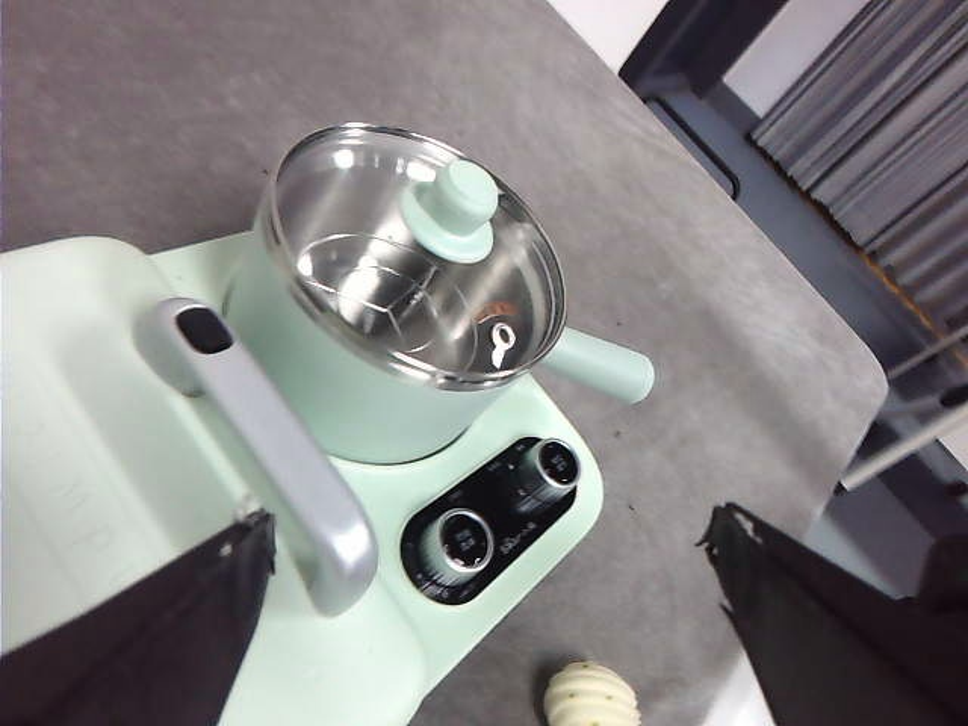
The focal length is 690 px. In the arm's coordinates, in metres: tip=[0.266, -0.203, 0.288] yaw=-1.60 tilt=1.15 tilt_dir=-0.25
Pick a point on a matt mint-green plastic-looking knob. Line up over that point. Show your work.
Matt mint-green plastic-looking knob: pixel (448, 212)
Going straight down, the gripper lands: below the image
Error right in the image ~ 0.011 m
Error up in the image ~ 0.194 m
Image right, in the arm's axes = (cos(yaw), sin(yaw)) = (cos(-1.60), sin(-1.60)) = (-0.029, -1.000)
Image up, in the arm's axes = (-sin(yaw), cos(yaw)) = (1.000, -0.029)
Move = error right * image right + error up * image up = 0.011 * (-0.029, -1.000) + 0.194 * (1.000, -0.029) = (0.194, -0.017) m
Goal = tip + move = (0.266, -0.203) + (0.194, -0.017) = (0.460, -0.220) m
Length of the move = sqrt(0.194**2 + (-0.017)**2) = 0.195 m
Already lined up (within 0.02 m)? 0.195 >= 0.02, so no
